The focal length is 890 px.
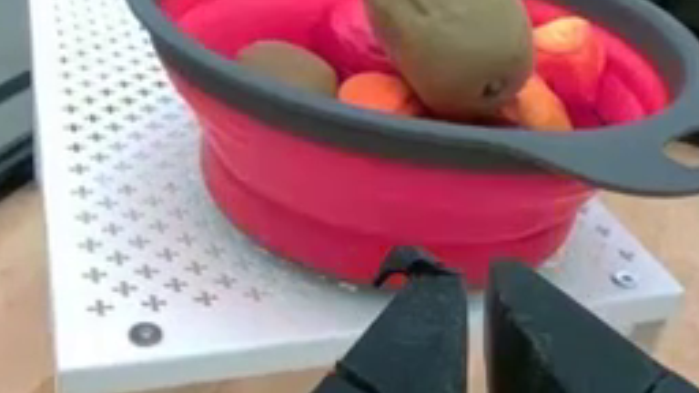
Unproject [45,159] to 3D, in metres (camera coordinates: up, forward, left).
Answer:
(0.014, 0.334, 0.113)

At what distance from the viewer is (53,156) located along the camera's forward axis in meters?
0.336

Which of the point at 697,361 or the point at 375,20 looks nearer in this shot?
the point at 375,20

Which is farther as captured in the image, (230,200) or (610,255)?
(610,255)

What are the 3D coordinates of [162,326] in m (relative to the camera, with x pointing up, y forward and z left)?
(-0.038, 0.267, 0.055)

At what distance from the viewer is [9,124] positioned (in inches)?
88.44

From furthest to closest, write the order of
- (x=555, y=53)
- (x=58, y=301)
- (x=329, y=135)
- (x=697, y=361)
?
(x=697, y=361) → (x=555, y=53) → (x=58, y=301) → (x=329, y=135)

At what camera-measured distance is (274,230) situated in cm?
28.2

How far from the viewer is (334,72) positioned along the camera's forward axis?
13.01 inches

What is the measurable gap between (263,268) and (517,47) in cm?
11.0

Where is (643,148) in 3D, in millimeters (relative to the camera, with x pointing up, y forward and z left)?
(13, 229, -77)

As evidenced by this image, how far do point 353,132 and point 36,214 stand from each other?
0.359 metres

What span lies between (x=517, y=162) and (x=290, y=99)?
5.9 cm

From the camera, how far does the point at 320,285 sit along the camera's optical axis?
11.48 inches

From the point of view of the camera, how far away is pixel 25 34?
8.827 ft

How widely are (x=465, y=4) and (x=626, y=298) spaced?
0.393 feet

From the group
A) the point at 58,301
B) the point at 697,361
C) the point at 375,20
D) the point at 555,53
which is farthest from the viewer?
the point at 697,361

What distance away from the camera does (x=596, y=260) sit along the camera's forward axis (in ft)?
1.078

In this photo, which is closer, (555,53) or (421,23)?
(421,23)

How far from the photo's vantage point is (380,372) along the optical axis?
0.075m

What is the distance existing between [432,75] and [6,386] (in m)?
0.261

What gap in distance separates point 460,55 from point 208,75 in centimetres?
8.4

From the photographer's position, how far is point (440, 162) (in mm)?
226
